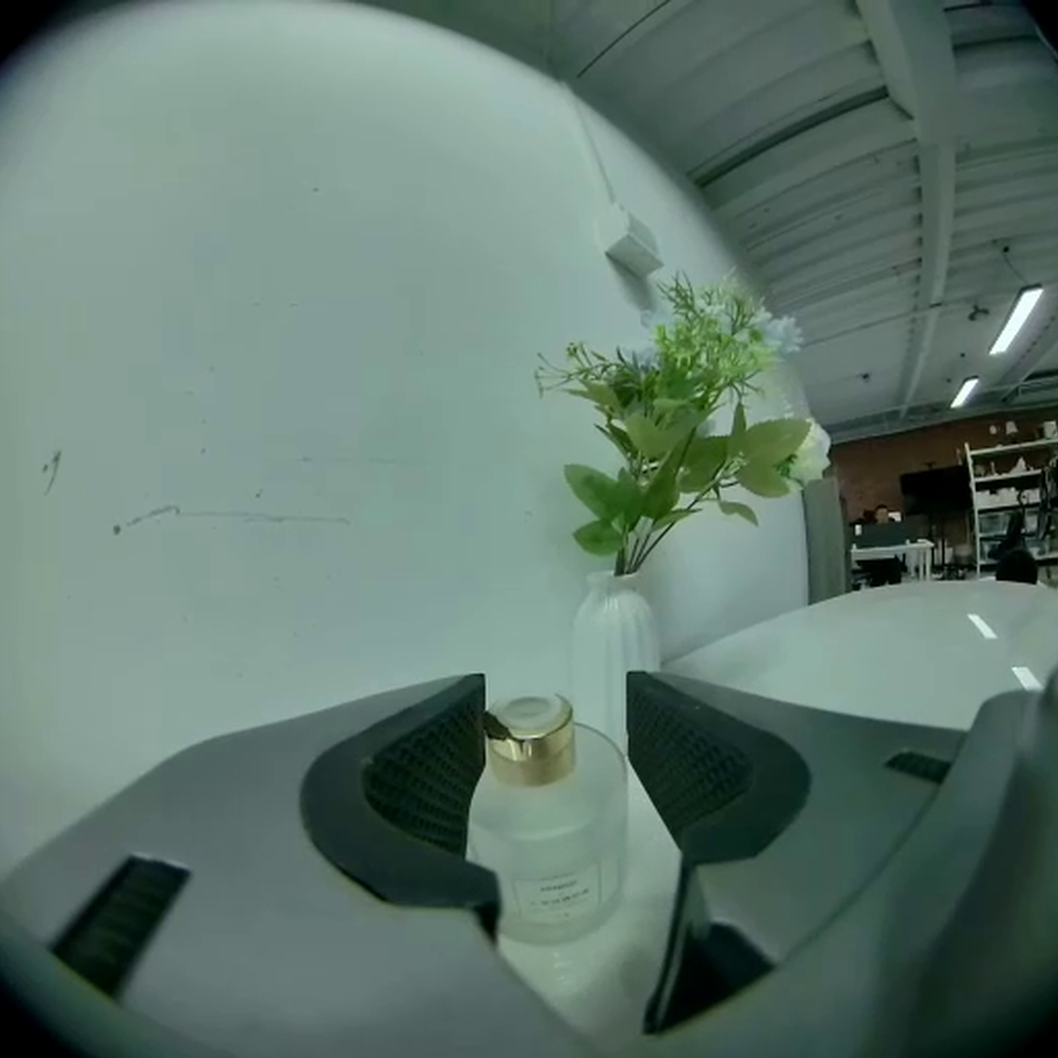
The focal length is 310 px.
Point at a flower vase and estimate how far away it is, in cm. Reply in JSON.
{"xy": [614, 641], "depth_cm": 20.0}
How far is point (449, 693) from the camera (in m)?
0.081
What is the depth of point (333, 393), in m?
0.169
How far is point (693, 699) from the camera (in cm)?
6.7
